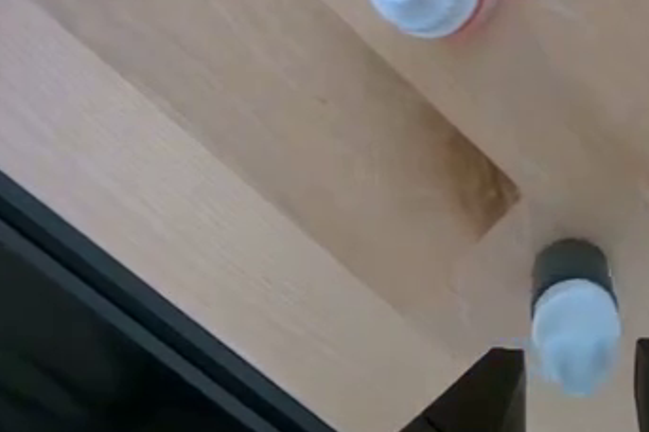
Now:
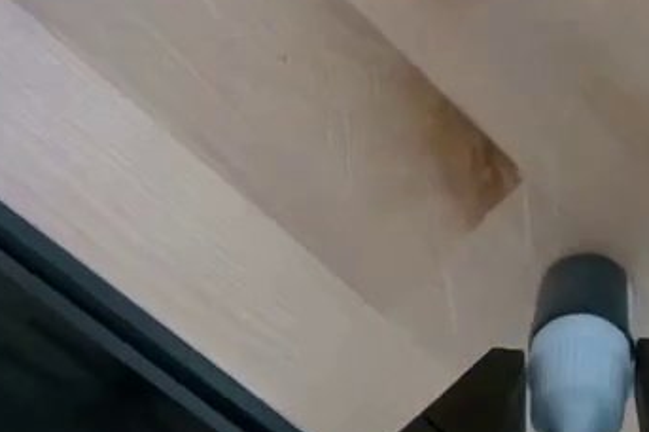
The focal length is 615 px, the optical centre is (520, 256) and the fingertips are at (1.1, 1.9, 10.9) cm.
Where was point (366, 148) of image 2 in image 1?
[390, 174]
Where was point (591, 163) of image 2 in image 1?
[578, 179]
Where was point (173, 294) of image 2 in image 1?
[208, 296]
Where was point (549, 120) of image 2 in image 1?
[544, 147]
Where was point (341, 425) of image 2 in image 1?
[359, 416]
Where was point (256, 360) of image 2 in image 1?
[285, 358]
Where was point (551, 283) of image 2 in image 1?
[542, 263]
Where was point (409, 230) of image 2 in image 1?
[426, 241]
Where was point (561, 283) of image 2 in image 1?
[550, 261]
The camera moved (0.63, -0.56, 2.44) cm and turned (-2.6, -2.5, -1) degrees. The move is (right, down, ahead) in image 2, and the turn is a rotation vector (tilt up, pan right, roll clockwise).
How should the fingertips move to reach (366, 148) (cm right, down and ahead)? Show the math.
Same point in image 1: (390, 174)
Lens distortion: small
With the camera's turn undone = (390, 174) rotated by (2.6, 2.5, 1) degrees = (419, 144)
Disparity in x = 419 − 366 = 53 px
Pixels from centre = 419 − 520 = -101 px
Depth = (focal length × move right − pixels from centre × move ahead) ÷ disparity = (615 × 0.63 − (-101) × 2.44) ÷ 53 = (387.45 − (-246.44)) ÷ 53 = 633.89 ÷ 53 = 12.0 cm
Right of the camera = (x − centre x) × depth ÷ focal length = (366 − 520) × 12.0 ÷ 615 = -3.0 cm
Down from the camera = (y − centre y) × depth ÷ focal length = (148 − 256) × 12.0 ÷ 615 = -2.1 cm
Offset = (right, down, depth) − fingertips = (-3.0, -2.1, 12.0) − (1.1, 1.9, 10.9) = (-4.1, -4.0, 1.1) cm
Between the fingers? no
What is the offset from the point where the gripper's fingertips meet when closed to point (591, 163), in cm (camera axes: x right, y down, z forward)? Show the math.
Same point in image 1: (578, 179)
Lens distortion: small
With the camera's turn undone = (578, 179) rotated by (2.6, 2.5, 1) degrees = (607, 151)
Disparity in x = 607 − 591 = 16 px
Pixels from centre = 607 − 520 = 87 px
Depth = (focal length × move right − pixels from centre × move ahead) ÷ disparity = (615 × 0.63 − 87 × 2.44) ÷ 16 = (387.45 − 212.28) ÷ 16 = 175.17 ÷ 16 = 10.9 cm
Right of the camera = (x − centre x) × depth ÷ focal length = (591 − 520) × 10.9 ÷ 615 = 1.3 cm
Down from the camera = (y − centre y) × depth ÷ focal length = (163 − 256) × 10.9 ÷ 615 = -1.6 cm
Offset = (right, down, depth) − fingertips = (1.3, -1.6, 10.9) − (1.1, 1.9, 10.9) = (0.2, -3.5, 0.0) cm
Between the fingers? no
